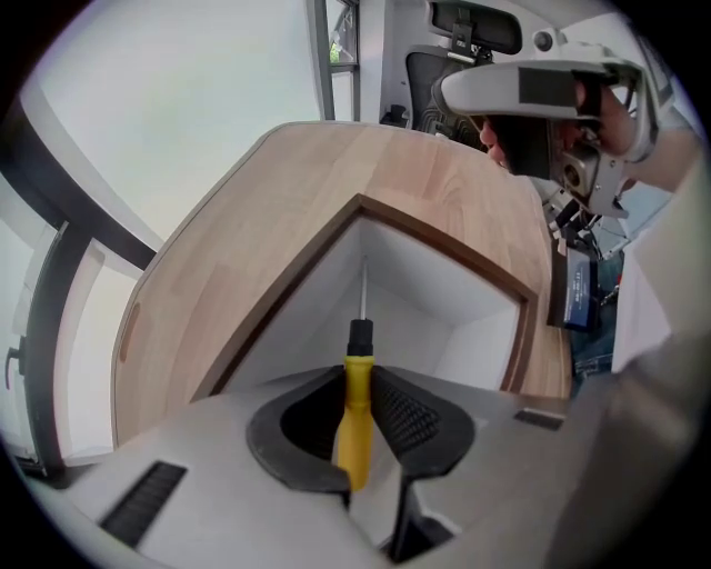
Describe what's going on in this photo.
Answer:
A gripper with black fingers is holding a yellow and black screwdriver over an open box with a white interior and brown rim. The box sits on a wooden table beside large windows. At the upper right, a hand is holding another pale gripper device, with a dark office chair behind it.
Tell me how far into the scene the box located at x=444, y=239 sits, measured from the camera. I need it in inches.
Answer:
It's about 3.3 inches away.
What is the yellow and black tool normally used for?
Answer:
Turning screws
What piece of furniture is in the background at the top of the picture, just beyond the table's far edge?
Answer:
A dark office chair
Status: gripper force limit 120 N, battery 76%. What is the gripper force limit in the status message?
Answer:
120 N
